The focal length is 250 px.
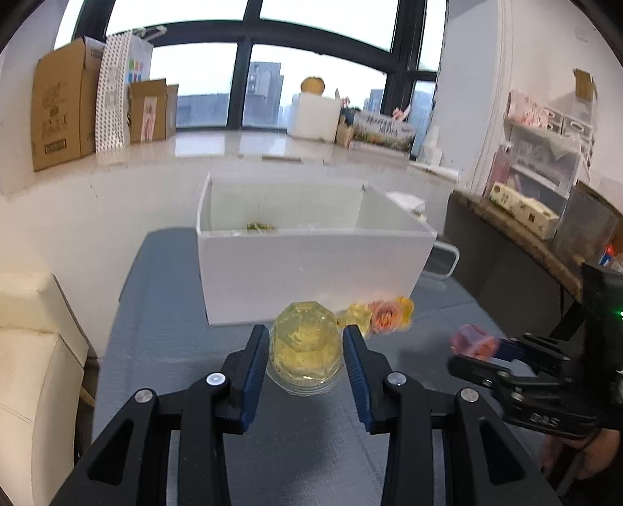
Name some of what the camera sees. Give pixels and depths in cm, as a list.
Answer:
- yellow jelly cup (305, 346): 10.2 cm

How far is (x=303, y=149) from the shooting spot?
636 mm

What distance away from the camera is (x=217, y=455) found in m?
0.042

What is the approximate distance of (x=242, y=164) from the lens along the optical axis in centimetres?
48.3

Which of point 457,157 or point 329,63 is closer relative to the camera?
point 457,157

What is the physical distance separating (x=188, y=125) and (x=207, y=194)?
0.791m

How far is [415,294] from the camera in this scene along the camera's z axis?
380 mm

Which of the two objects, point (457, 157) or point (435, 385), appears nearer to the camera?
point (435, 385)

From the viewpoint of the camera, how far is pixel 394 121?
0.834 m

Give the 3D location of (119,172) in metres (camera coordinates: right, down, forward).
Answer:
(-0.398, -0.175, 0.387)

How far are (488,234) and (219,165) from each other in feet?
3.554

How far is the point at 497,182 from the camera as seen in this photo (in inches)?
27.46

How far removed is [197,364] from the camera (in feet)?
0.710

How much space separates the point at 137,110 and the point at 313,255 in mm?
768

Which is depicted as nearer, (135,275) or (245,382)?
(245,382)

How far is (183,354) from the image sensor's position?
0.222 meters

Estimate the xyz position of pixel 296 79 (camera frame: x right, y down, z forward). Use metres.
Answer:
(-0.061, -0.752, 0.888)

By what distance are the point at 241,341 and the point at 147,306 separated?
13.7 cm
